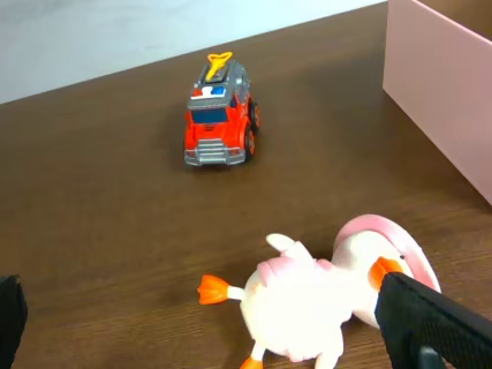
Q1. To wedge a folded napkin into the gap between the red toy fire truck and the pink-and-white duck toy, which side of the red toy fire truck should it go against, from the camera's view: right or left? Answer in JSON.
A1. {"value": "right"}

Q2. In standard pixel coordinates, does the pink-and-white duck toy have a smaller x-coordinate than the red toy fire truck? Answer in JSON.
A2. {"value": "no"}

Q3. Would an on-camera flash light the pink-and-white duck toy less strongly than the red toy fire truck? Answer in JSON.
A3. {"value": "no"}

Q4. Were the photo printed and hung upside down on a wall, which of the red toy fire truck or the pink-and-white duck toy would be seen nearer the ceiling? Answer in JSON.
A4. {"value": "the pink-and-white duck toy"}

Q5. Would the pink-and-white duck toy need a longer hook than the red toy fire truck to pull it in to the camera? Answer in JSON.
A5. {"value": "no"}

